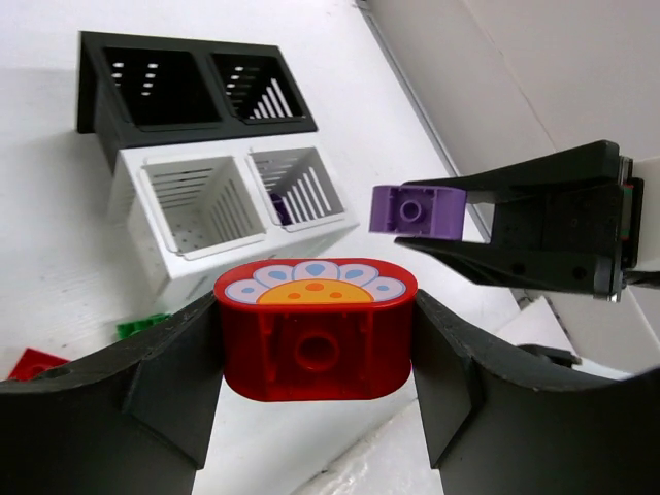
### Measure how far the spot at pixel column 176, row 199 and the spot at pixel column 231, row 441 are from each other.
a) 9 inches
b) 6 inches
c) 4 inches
a

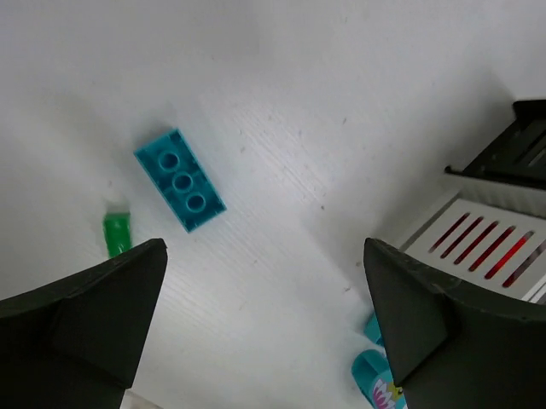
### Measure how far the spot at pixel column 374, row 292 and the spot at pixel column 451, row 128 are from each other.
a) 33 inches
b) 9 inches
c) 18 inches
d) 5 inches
b

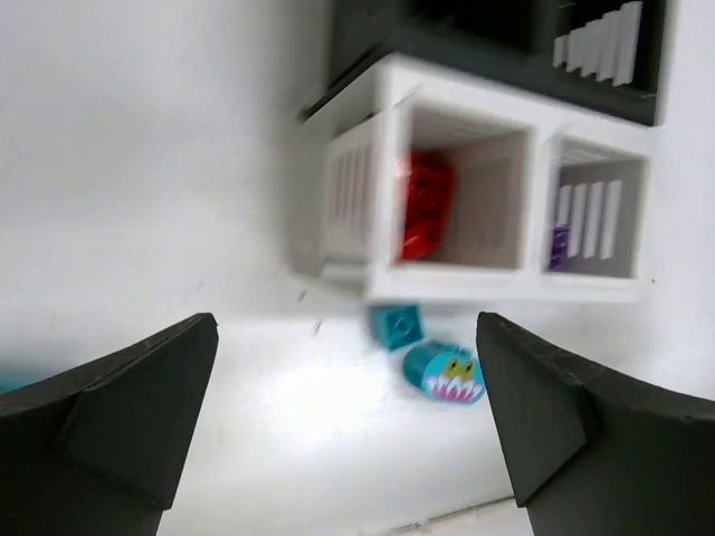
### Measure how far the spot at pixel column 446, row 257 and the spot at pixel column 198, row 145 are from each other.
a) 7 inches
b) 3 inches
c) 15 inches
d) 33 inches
a

